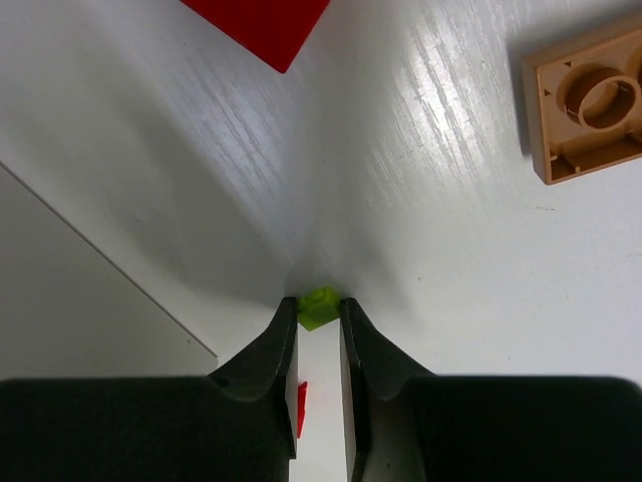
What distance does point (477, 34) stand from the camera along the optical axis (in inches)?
3.62

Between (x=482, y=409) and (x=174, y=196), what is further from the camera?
(x=174, y=196)

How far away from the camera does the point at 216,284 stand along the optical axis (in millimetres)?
144

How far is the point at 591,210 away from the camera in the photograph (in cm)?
12.0

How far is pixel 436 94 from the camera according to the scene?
0.331 ft

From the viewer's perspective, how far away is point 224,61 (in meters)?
0.097

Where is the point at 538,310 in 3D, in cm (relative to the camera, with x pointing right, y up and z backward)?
(7.9, -2.5, -14.8)

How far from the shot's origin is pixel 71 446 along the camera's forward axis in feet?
0.099

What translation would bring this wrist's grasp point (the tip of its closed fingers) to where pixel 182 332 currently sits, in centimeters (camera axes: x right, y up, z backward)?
(-5.6, -1.3, -0.9)

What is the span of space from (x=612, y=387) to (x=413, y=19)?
3.39 inches

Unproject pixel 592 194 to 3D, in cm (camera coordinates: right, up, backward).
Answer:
(7.9, 1.5, -11.7)

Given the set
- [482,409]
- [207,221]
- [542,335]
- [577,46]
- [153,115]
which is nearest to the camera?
[482,409]

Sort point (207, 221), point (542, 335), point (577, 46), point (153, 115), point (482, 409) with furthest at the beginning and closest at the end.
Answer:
point (542, 335), point (207, 221), point (153, 115), point (577, 46), point (482, 409)

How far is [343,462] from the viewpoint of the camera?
9.12 inches

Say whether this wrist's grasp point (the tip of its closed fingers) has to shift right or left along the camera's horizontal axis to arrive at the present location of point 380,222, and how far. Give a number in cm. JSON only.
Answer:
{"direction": "right", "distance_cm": 1.9}

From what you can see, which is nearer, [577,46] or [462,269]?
[577,46]

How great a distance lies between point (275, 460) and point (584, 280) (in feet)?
0.412

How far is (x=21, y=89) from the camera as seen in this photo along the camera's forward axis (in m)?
0.103

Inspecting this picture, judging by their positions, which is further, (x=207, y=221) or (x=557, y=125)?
(x=207, y=221)

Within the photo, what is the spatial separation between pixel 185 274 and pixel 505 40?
12.1cm

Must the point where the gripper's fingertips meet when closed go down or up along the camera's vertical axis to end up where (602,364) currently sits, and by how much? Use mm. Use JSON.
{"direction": "down", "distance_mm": 29}

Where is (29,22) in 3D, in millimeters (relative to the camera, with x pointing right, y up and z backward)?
(-71, 53, -93)

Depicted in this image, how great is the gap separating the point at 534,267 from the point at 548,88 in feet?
0.215

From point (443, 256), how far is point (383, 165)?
0.133ft

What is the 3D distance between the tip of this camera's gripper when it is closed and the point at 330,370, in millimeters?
42

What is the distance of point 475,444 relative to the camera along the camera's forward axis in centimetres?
3.0

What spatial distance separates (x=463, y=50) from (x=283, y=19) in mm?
51
